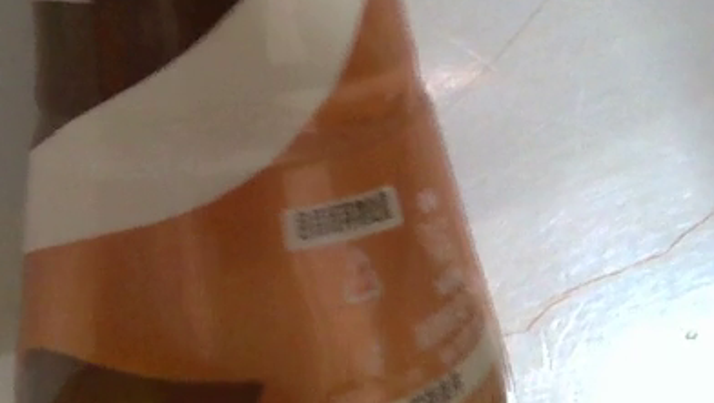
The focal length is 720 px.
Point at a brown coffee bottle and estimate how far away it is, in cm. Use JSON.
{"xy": [241, 206], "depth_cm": 6.4}
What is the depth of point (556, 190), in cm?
12.3
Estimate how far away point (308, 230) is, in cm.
6.5
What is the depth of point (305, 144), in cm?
6.5
